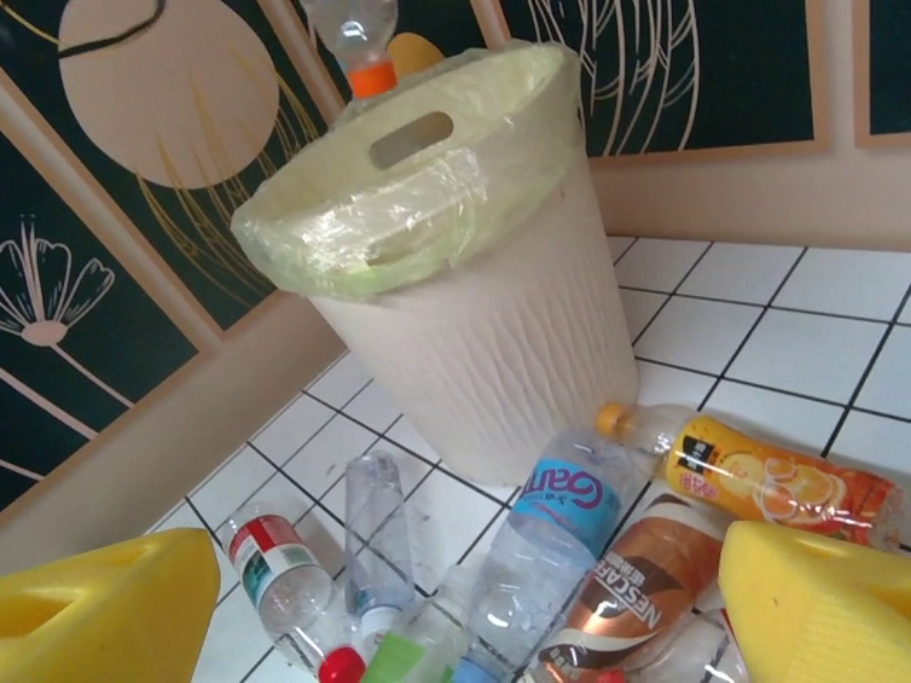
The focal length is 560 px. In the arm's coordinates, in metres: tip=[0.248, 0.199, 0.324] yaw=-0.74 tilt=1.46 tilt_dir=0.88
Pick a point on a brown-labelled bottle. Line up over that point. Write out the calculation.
Brown-labelled bottle: pixel (641, 586)
Spot straight below the gripper: below the image
Gap right in the image: about 0.009 m
Gap up in the image: about 0.142 m
Image right, in the arm's axes = (cos(yaw), sin(yaw)) = (cos(-0.74), sin(-0.74)) = (0.738, -0.674)
Image up, in the arm's axes = (-sin(yaw), cos(yaw)) = (0.674, 0.738)
Move = gap right * image right + gap up * image up = 0.009 * (0.738, -0.674) + 0.142 * (0.674, 0.738) = (0.102, 0.099) m
Target = tip + move = (0.248, 0.199) + (0.102, 0.099) = (0.350, 0.298) m
Length of the move = sqrt(0.102^2 + 0.099^2) = 0.142 m
Already lined up (within 0.02 m)? 0.142 >= 0.02, so no
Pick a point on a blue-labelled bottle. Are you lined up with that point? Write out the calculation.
Blue-labelled bottle: pixel (567, 515)
Spot straight below the gripper: below the image
Gap right in the image: about -0.024 m
Gap up in the image: about 0.197 m
Image right, in the arm's axes = (cos(yaw), sin(yaw)) = (cos(-0.74), sin(-0.74)) = (0.738, -0.674)
Image up, in the arm's axes = (-sin(yaw), cos(yaw)) = (0.674, 0.738)
Move = gap right * image right + gap up * image up = -0.024 * (0.738, -0.674) + 0.197 * (0.674, 0.738) = (0.115, 0.162) m
Target = tip + move = (0.248, 0.199) + (0.115, 0.162) = (0.363, 0.361) m
Length of the move = sqrt(0.115^2 + 0.162^2) = 0.199 m
Lined up (within 0.02 m)? 0.199 >= 0.02, so no
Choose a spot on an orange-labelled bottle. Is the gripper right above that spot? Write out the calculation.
Orange-labelled bottle: pixel (755, 481)
Spot straight below the gripper: below the image
Gap right in the image: about 0.096 m
Gap up in the image: about 0.190 m
Image right, in the arm's axes = (cos(yaw), sin(yaw)) = (cos(-0.74), sin(-0.74)) = (0.738, -0.674)
Image up, in the arm's axes = (-sin(yaw), cos(yaw)) = (0.674, 0.738)
Move = gap right * image right + gap up * image up = 0.096 * (0.738, -0.674) + 0.190 * (0.674, 0.738) = (0.199, 0.076) m
Target = tip + move = (0.248, 0.199) + (0.199, 0.076) = (0.447, 0.275) m
Length of the move = sqrt(0.199^2 + 0.076^2) = 0.213 m
Lined up (within 0.02 m)? 0.213 >= 0.02, so no
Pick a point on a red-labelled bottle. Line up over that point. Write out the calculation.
Red-labelled bottle: pixel (279, 564)
Spot straight below the gripper: below the image
Gap right in the image: about -0.271 m
Gap up in the image: about 0.231 m
Image right, in the arm's axes = (cos(yaw), sin(yaw)) = (cos(-0.74), sin(-0.74)) = (0.738, -0.674)
Image up, in the arm's axes = (-sin(yaw), cos(yaw)) = (0.674, 0.738)
Move = gap right * image right + gap up * image up = -0.271 * (0.738, -0.674) + 0.231 * (0.674, 0.738) = (-0.044, 0.353) m
Target = tip + move = (0.248, 0.199) + (-0.044, 0.353) = (0.204, 0.552) m
Length of the move = sqrt((-0.044)^2 + 0.353^2) = 0.356 m
Already lined up (within 0.02 m)? 0.356 >= 0.02, so no
